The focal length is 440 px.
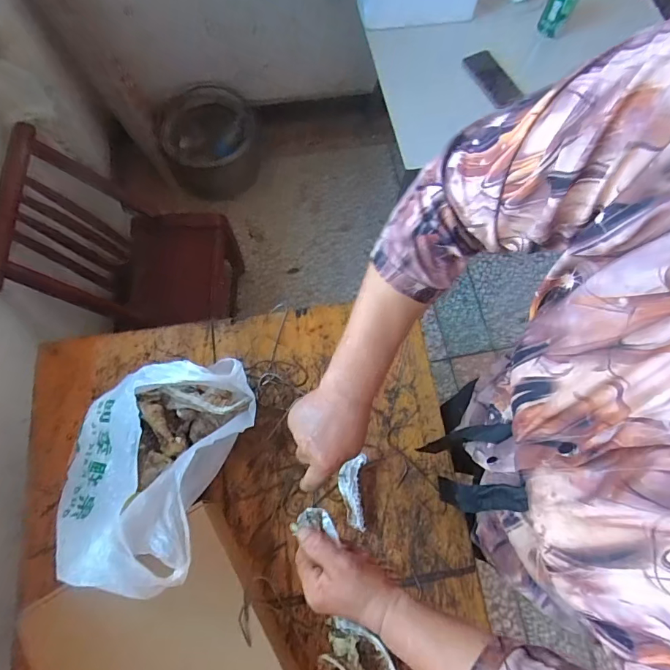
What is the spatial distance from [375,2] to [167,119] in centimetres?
81.3

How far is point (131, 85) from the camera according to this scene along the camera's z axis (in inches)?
51.33

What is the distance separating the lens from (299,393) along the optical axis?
2.434 ft

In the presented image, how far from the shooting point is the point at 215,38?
151.5 centimetres

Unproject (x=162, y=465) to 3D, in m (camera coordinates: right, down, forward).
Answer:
(-0.244, 0.186, 0.625)

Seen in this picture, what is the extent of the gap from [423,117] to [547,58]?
0.392 m

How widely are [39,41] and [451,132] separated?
46.13 inches

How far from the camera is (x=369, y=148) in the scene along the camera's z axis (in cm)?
164.9

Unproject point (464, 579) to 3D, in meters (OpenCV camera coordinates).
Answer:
(0.195, 0.369, 0.648)

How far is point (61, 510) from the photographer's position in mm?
558

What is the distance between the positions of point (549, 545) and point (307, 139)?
1.610 metres

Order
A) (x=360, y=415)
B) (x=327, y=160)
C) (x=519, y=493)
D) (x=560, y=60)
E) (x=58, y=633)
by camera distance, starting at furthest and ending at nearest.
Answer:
1. (x=327, y=160)
2. (x=560, y=60)
3. (x=58, y=633)
4. (x=360, y=415)
5. (x=519, y=493)

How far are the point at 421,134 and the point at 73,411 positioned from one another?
1282 mm

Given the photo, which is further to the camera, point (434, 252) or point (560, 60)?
point (560, 60)

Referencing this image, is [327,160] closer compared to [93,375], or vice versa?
[93,375]

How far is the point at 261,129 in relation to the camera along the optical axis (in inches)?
62.23

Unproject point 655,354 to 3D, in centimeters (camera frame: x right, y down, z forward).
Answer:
(17.5, 1.1, 23.4)

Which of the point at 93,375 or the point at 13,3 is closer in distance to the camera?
the point at 93,375

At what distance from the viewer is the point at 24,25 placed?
107.9cm

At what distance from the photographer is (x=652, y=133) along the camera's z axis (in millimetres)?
227

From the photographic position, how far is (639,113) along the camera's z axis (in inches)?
9.37

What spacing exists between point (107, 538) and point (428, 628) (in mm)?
356

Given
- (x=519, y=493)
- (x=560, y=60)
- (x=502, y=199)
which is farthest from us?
(x=560, y=60)
